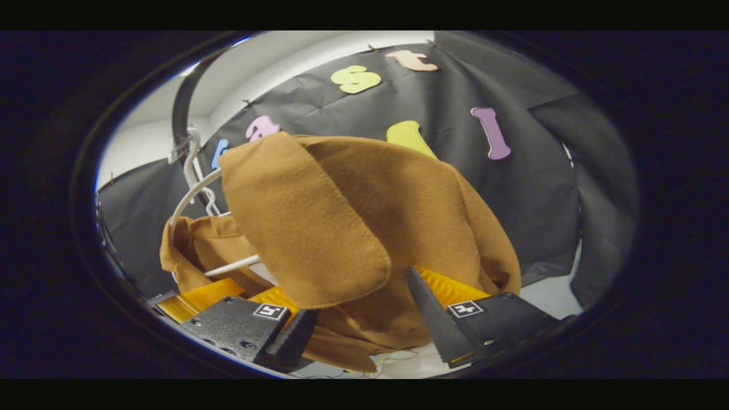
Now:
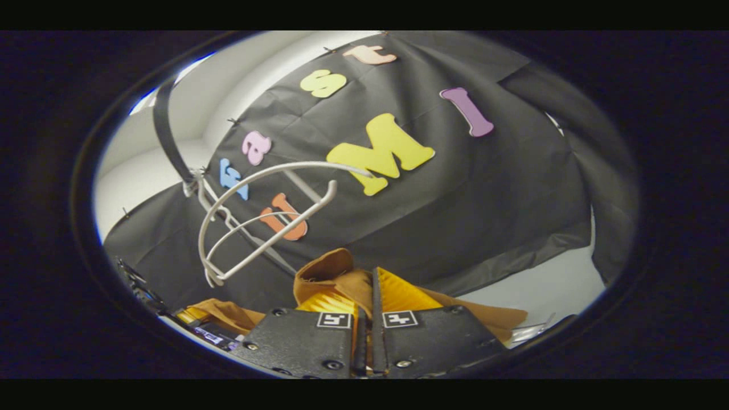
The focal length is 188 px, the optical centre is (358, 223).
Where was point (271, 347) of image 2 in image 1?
on the gripper
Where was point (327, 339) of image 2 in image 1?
on the gripper
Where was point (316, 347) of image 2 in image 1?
on the gripper
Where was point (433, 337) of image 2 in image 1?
on the gripper
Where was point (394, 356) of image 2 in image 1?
on the gripper
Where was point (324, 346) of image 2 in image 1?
on the gripper
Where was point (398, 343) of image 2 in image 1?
on the gripper
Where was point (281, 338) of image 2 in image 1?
on the gripper
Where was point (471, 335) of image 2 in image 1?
on the gripper
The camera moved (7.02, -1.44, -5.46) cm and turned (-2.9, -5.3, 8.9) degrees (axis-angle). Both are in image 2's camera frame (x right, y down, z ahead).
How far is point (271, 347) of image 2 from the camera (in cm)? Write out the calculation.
In image 1: it moves with the camera, so can't triangulate
Depth by eye: about 5.2 cm
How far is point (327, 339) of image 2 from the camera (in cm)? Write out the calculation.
In image 1: it moves with the camera, so can't triangulate
Depth by eye: about 6.1 cm
